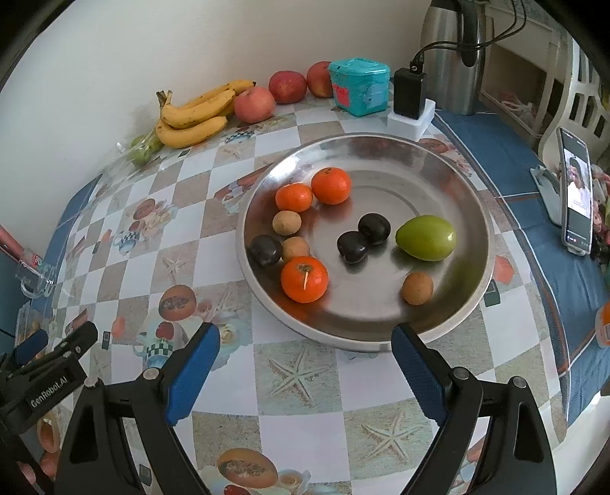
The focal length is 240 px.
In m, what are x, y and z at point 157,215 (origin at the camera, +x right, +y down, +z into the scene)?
(-0.218, -0.069, 0.294)

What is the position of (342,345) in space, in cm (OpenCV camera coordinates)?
(2.4, 5.3, 14.2)

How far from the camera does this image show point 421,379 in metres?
0.076

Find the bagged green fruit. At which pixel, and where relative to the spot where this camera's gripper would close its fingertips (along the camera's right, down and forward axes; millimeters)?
(143, 149), offset (-336, -272, 232)

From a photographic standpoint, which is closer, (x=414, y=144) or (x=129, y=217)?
(x=414, y=144)

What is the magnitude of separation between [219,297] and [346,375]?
0.135 m

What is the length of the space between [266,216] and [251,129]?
8.77 inches

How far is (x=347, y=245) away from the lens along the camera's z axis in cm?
18.8

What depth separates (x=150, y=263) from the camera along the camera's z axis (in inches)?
9.93

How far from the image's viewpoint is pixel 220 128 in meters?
0.357

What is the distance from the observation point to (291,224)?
216 mm

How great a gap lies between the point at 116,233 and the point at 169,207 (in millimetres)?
130

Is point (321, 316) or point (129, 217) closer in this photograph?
point (321, 316)

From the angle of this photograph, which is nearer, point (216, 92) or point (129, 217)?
point (129, 217)

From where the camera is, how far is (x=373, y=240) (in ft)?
0.638

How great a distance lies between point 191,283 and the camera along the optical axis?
0.742ft

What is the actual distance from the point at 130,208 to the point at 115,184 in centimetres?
18.0

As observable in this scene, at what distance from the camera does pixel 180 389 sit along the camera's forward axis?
0.067 meters
